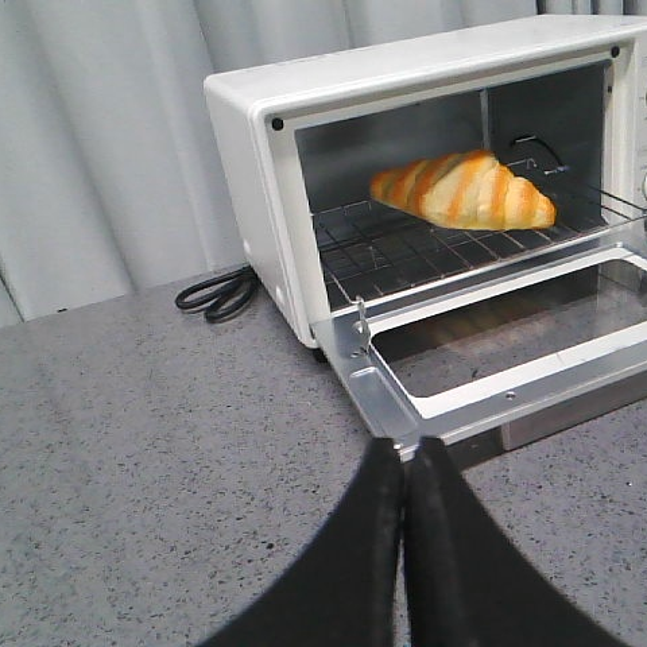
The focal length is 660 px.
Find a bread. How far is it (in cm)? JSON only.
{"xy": [456, 189], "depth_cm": 50.2}
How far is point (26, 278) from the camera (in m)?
0.648
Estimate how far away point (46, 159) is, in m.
0.616
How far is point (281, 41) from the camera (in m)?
0.673
